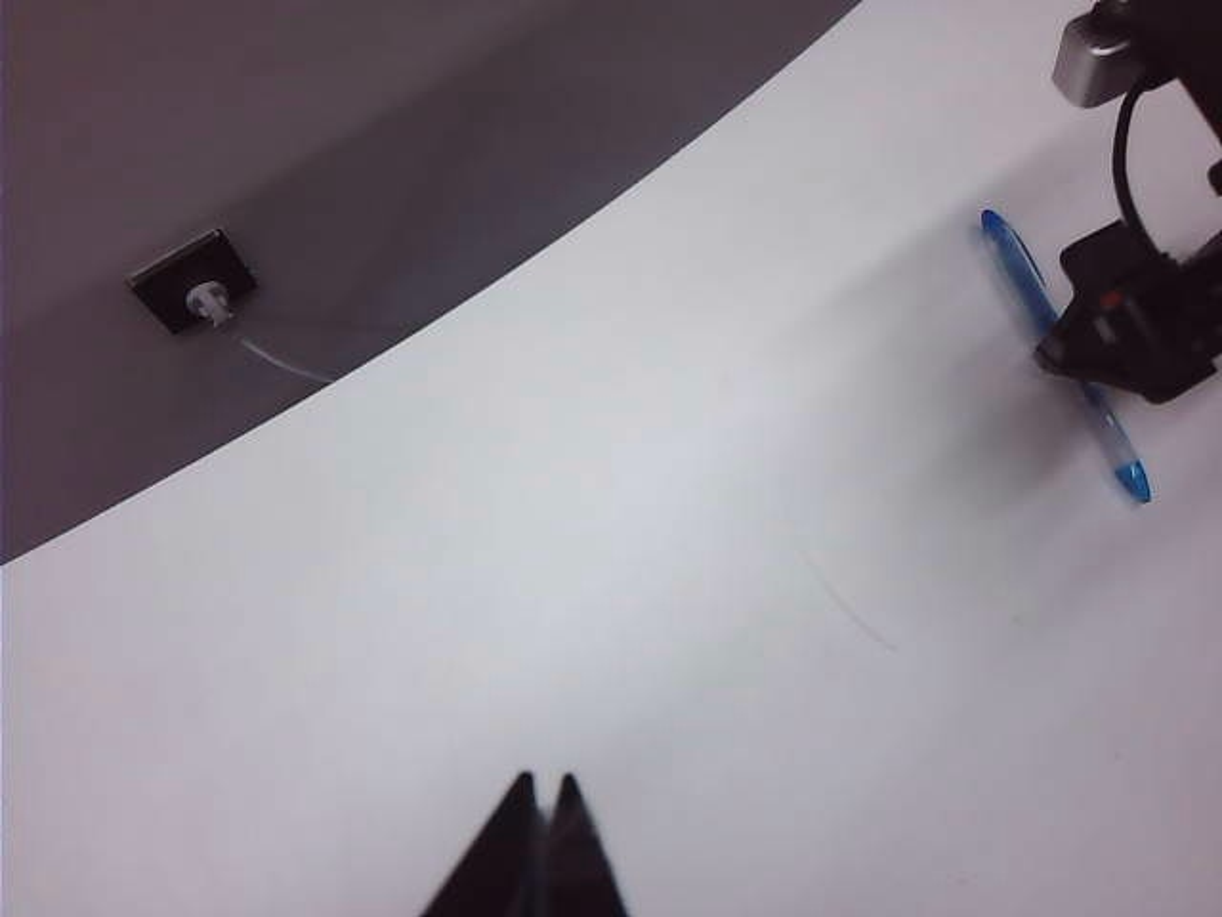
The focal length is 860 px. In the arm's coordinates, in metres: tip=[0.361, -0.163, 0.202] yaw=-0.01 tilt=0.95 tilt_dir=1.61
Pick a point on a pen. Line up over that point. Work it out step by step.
Pen: pixel (1121, 459)
Spot straight below the gripper: (634, 854)
Error right in the picture ≈ 0.210 m
Error up in the picture ≈ 0.163 m
Picture right, in the arm's axes = (cos(yaw), sin(yaw)) = (cos(-0.01), sin(-0.01)) = (1.000, -0.010)
Picture up, in the arm's axes = (-sin(yaw), cos(yaw)) = (0.010, 1.000)
Move = error right × picture right + error up × picture up = 0.210 × (1.000, -0.010) + 0.163 × (0.010, 1.000) = (0.212, 0.161) m
Target = tip + move = (0.361, -0.163) + (0.212, 0.161) = (0.573, -0.002) m
Length of the move = √(0.212² + 0.161²) = 0.266 m
Lined up before moving (within 0.02 m)? 0.266 ≥ 0.02, so no
